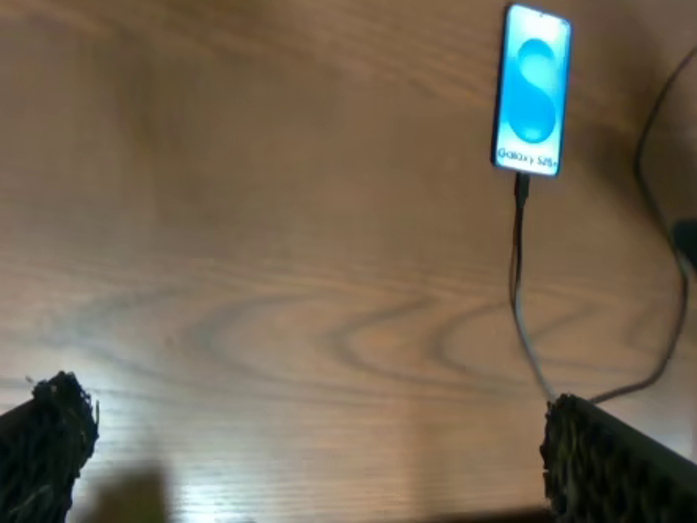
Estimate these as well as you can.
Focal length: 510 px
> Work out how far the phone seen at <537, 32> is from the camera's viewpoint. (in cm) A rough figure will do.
49 cm.
